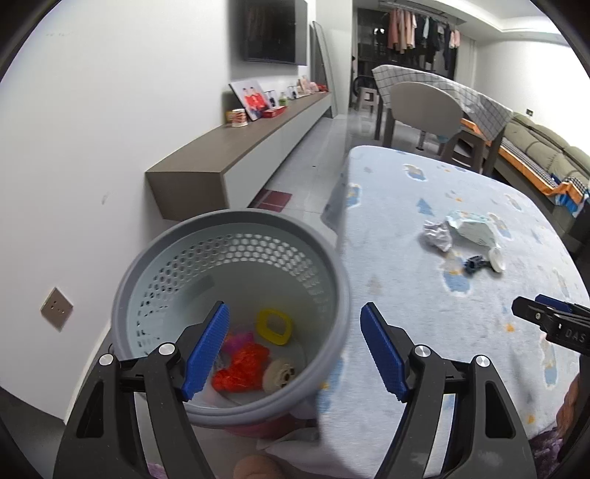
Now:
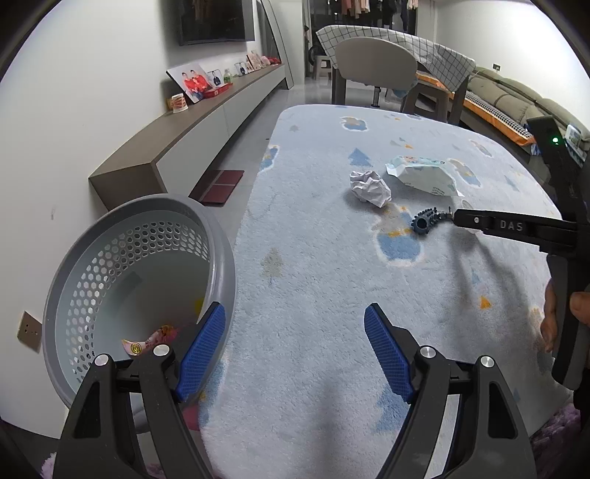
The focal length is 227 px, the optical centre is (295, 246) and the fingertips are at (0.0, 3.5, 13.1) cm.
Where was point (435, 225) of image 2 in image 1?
[479, 268]
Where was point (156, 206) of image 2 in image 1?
[256, 219]
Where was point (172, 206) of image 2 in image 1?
[276, 223]
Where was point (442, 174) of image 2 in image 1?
[487, 229]
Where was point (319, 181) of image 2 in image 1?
[398, 223]
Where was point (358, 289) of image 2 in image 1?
[433, 309]
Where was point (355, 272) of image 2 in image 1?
[430, 298]
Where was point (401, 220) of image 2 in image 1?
[457, 262]
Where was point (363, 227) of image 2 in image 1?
[433, 265]
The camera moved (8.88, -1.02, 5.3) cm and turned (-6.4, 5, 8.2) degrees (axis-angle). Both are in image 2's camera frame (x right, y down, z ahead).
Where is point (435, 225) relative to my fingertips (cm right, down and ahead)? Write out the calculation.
Same point in image 1: (479, 268)
Lens distortion: too large to triangulate
Depth by eye ≈ 21.9 cm
Right of the camera ≈ 15.8 cm
Down from the camera ≈ -2.4 cm
From the fingertips = (right, down, depth) − fingertips = (15.8, -2.4, 21.9) − (0.0, 3.5, 13.1) = (15.8, -5.9, 8.8) cm
Would the fingertips close on that exact spot? no
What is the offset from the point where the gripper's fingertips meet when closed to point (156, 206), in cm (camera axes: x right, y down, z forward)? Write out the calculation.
Same point in image 1: (256, 219)
Lens distortion: too large to triangulate
Depth by eye ≈ 23.6 cm
Right of the camera ≈ -17.0 cm
Down from the camera ≈ -5.0 cm
From the fingertips = (right, down, depth) − fingertips = (-17.0, -5.0, 23.6) − (0.0, 3.5, 13.1) = (-17.0, -8.5, 10.5) cm
Would the fingertips close on that exact spot? no
